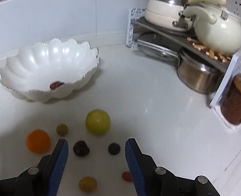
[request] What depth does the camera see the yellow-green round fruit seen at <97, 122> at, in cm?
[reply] 26.1 centimetres
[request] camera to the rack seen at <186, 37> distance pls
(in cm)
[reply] 40.2 centimetres
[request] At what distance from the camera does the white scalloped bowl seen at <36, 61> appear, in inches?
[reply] 16.9 inches
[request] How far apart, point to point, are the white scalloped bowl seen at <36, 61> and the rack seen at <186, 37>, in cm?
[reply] 48.9 centimetres
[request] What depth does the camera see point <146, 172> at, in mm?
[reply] 79 millimetres
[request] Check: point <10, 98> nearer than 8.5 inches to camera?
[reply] No
